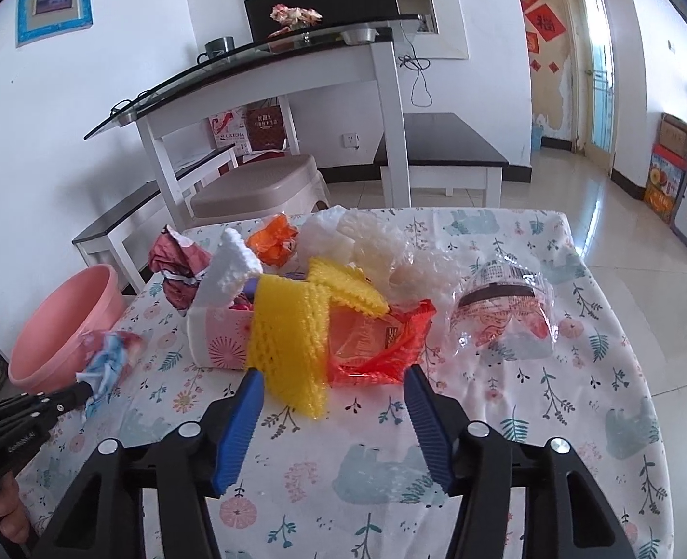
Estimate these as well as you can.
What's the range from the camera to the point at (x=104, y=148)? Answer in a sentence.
The z-distance from the camera to the point at (x=104, y=148) is 89.4 centimetres.
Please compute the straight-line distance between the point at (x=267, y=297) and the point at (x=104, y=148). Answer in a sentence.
The vector from the point at (x=267, y=297) to the point at (x=104, y=148) has a length of 137.3 centimetres.
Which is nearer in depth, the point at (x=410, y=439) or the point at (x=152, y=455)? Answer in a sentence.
For the point at (x=410, y=439) versus the point at (x=152, y=455), closer to the camera is the point at (x=152, y=455).
